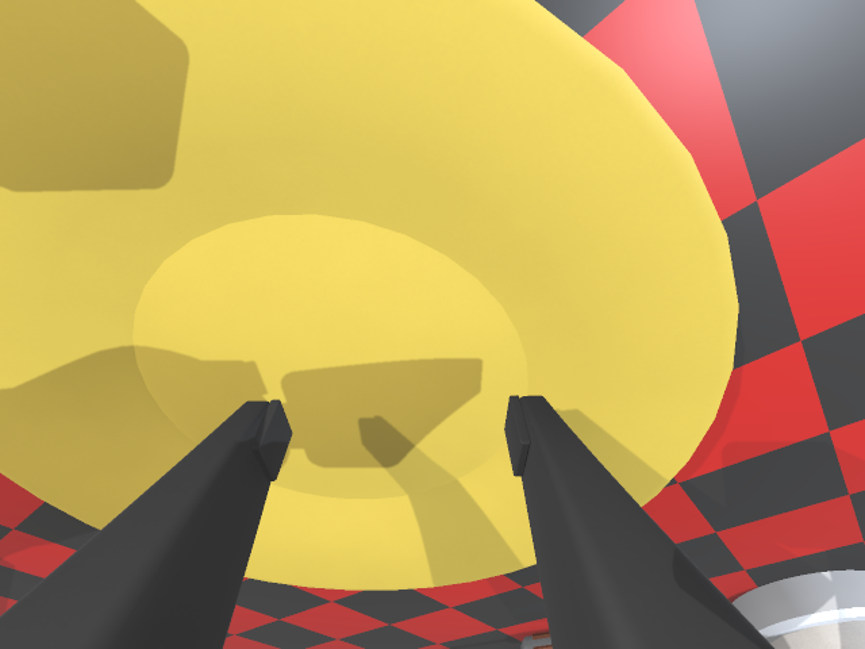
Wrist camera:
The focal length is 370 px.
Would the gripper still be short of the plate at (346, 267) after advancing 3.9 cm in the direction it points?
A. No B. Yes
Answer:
A
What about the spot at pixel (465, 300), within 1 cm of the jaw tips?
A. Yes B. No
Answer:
B
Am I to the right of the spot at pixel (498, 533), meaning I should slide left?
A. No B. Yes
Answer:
A
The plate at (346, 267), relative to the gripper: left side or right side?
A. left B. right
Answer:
A
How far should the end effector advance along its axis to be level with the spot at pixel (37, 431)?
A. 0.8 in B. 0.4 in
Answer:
B
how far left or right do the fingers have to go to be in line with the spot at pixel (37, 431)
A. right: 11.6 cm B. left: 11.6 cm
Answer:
B
